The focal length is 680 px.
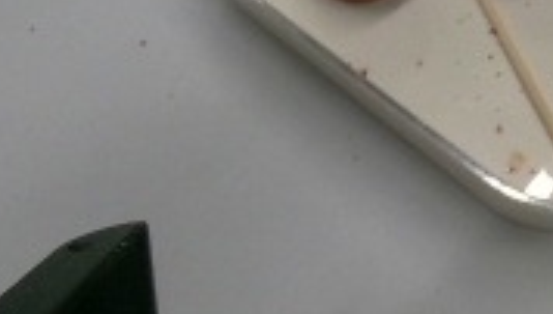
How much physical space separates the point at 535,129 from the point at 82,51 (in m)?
0.124

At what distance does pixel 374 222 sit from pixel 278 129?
0.037 metres

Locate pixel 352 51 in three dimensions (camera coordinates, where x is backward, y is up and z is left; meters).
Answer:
(-0.187, 0.029, -0.021)

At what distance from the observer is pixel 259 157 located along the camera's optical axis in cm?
17.0

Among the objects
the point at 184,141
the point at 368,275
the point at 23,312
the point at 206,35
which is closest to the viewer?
the point at 23,312

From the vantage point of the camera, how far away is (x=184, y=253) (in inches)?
6.11

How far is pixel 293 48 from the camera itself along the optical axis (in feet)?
0.607

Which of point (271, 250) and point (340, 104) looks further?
point (340, 104)

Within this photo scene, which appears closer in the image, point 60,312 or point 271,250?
point 60,312

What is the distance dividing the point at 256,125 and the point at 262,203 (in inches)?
0.94

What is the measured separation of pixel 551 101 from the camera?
6.76 inches

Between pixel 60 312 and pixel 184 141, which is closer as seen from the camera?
pixel 60 312

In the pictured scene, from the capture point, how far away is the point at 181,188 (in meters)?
0.166

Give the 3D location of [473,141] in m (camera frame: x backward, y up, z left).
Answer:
(-0.166, 0.004, -0.050)

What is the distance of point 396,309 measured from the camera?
14.3 centimetres

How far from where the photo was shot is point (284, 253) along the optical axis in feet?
0.503

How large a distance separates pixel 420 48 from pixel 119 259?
123 mm

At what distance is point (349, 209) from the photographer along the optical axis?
0.159 meters

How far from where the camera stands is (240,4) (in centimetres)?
19.0

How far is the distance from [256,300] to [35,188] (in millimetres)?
62

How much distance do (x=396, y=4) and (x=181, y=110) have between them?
0.069 metres

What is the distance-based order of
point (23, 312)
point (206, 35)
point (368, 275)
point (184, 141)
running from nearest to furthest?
point (23, 312) → point (368, 275) → point (184, 141) → point (206, 35)

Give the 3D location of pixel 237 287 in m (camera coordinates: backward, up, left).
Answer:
(-0.149, -0.029, 0.008)
